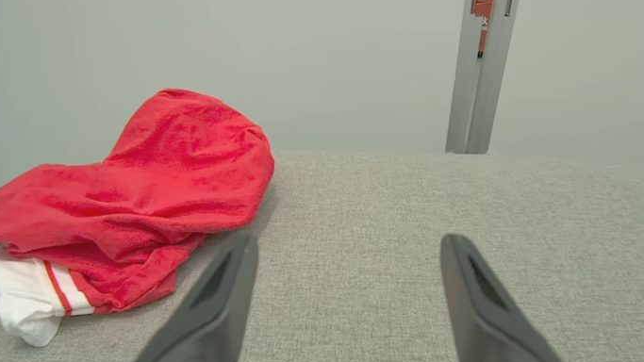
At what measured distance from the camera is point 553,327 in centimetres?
24.8

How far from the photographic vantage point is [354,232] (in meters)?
0.334

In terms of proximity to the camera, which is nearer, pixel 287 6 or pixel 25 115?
pixel 287 6

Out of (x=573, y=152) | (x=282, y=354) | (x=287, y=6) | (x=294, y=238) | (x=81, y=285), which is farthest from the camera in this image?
(x=573, y=152)

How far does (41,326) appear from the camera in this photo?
0.247 m

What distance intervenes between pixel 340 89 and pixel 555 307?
22.33 inches

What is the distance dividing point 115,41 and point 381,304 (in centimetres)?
66.7

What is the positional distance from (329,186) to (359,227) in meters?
0.074

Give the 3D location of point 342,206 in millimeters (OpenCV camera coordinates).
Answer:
(17, 21, 368)

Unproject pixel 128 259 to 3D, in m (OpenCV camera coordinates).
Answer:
(-0.117, 0.048, 0.279)

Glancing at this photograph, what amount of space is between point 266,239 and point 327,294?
0.072 metres

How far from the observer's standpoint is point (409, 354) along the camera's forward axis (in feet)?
0.771

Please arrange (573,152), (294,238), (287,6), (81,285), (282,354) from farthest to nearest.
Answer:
(573,152) > (287,6) > (294,238) > (81,285) > (282,354)

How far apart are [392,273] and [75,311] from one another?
0.188m

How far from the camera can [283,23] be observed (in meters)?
0.731

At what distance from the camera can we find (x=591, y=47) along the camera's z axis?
726mm

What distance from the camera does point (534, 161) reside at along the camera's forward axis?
46.6 centimetres

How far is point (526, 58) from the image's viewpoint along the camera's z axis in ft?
2.425

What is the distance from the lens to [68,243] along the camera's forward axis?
291 mm

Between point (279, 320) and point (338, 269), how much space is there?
57mm

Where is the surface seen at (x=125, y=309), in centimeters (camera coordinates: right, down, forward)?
(-11.3, 7.4, 26.2)

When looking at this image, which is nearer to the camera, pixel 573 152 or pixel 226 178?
pixel 226 178

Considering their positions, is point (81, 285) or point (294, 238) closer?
point (81, 285)
